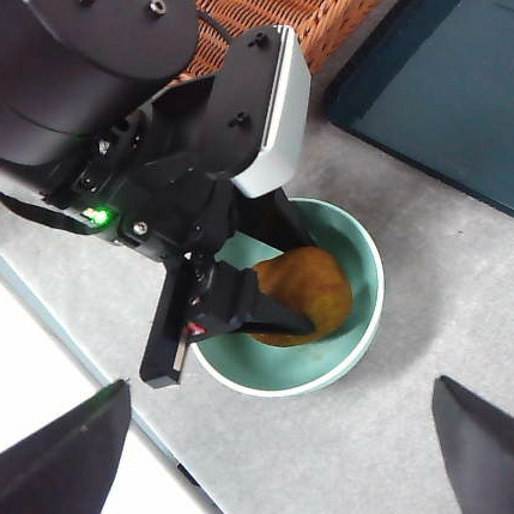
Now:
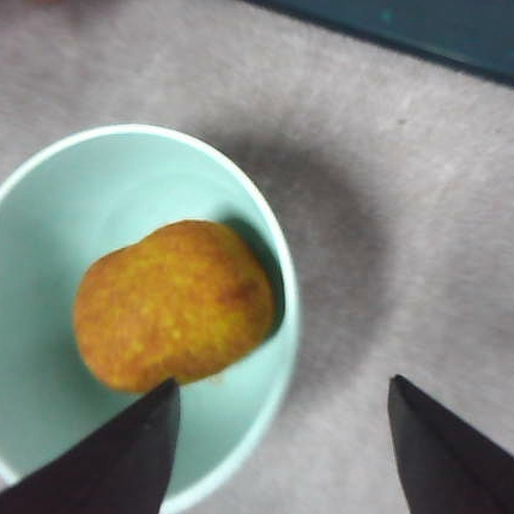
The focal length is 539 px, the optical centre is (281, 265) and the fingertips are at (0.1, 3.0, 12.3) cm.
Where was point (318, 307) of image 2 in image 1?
[388, 327]
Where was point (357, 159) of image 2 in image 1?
[429, 248]
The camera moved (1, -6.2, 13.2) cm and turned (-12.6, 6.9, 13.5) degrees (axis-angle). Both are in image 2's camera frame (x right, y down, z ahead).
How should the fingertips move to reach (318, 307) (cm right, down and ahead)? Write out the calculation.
Same point in image 1: (388, 327)
Lens distortion: small
Without the rotation = (388, 327) rotated by (12.6, -6.9, -13.5) degrees = (320, 190)
Disparity in y = 190 - 307 = -117 px
Pixels from centre = 190 - 265 = -75 px
Depth = (focal length * move down - pixels from centre * move ahead) / disparity = (539 * (-6.2) - (-75) * 13.2) / (-117) = (-3341.8 - (-990)) / (-117) = -2351.8 / (-117) = 20.1 cm
Right of the camera = (x - centre x) * depth / focal length = (318 - 281) * 20.1 / 539 = 1.4 cm
Down from the camera = (y - centre y) * depth / focal length = (307 - 265) * 20.1 / 539 = 1.6 cm
Offset = (right, down, depth) - fingertips = (1.4, 1.6, 20.1) - (0.1, 3.0, 12.3) = (1.3, -1.4, 7.8) cm
Is that point where the fingertips would close? no
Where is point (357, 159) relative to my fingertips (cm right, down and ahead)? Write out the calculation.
Same point in image 1: (429, 248)
Lens distortion: small
Without the rotation = (429, 248) rotated by (12.6, -6.9, -13.5) degrees = (344, 102)
Disparity in y = 102 - 159 = -57 px
Pixels from centre = 102 - 265 = -163 px
Depth = (focal length * move down - pixels from centre * move ahead) / disparity = (539 * (-6.2) - (-163) * 13.2) / (-57) = (-3341.8 - (-2151.6)) / (-57) = -1190.2 / (-57) = 20.9 cm
Right of the camera = (x - centre x) * depth / focal length = (357 - 281) * 20.9 / 539 = 2.9 cm
Down from the camera = (y - centre y) * depth / focal length = (159 - 265) * 20.9 / 539 = -4.1 cm
Offset = (right, down, depth) - fingertips = (2.9, -4.1, 20.9) - (0.1, 3.0, 12.3) = (2.8, -7.1, 8.6) cm
Is that point where the fingertips would close? no
